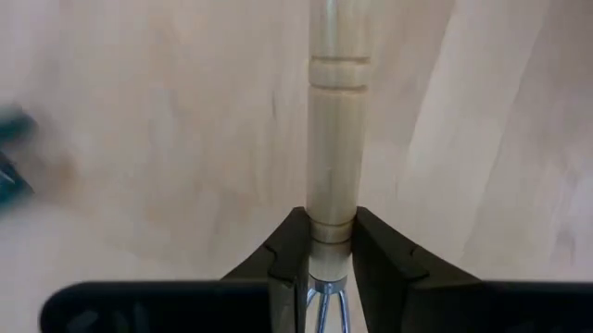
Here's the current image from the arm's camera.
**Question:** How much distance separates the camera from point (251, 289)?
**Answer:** Approx. 3.5 centimeters

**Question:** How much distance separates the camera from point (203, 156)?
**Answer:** Approx. 15.3 centimeters

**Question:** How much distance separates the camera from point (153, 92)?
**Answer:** Approx. 15.2 centimeters

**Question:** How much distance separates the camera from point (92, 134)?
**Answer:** Approx. 15.1 centimeters

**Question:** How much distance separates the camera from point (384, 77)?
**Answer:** Approx. 15.6 centimeters

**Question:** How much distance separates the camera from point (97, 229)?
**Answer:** Approx. 15.2 centimeters

